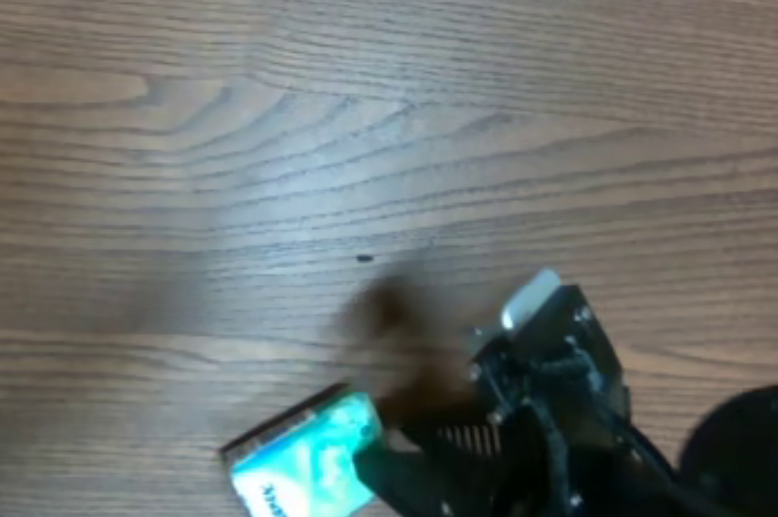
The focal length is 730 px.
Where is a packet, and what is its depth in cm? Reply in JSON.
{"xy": [302, 482], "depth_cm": 34.0}
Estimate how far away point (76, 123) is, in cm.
34.1
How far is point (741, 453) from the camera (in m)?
0.196
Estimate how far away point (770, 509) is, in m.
0.184
